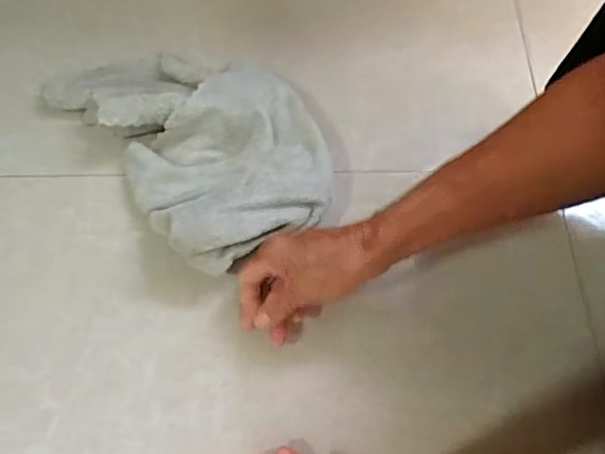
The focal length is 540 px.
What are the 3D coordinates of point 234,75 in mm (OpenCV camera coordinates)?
(-65, -145, 520)

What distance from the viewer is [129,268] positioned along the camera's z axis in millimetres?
478

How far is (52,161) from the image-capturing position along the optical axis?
0.520 meters

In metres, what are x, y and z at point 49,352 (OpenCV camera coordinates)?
(-0.211, 0.105, 0.456)

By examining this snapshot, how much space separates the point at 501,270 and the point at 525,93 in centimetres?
19.5

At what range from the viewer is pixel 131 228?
19.36 inches

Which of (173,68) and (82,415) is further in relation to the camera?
(173,68)

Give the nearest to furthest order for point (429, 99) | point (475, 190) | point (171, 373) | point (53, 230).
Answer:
1. point (475, 190)
2. point (171, 373)
3. point (53, 230)
4. point (429, 99)

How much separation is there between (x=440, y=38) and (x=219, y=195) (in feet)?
1.029

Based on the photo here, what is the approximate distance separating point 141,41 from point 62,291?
0.265 m

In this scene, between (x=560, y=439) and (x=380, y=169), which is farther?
(x=380, y=169)

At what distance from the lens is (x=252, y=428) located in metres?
0.436

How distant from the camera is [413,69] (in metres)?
0.570

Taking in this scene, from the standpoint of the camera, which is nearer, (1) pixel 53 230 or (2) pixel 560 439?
(2) pixel 560 439

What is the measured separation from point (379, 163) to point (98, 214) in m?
0.269

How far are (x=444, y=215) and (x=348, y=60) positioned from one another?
276 mm

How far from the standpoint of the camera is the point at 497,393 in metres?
0.452

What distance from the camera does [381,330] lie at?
46.9 centimetres

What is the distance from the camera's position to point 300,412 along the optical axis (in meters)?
0.442

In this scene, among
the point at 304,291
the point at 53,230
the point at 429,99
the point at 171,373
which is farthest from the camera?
the point at 429,99

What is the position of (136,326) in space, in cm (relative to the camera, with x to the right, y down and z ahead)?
(-14.1, 8.4, 46.1)

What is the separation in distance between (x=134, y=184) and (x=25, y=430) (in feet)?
0.716

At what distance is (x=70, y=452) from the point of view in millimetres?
425
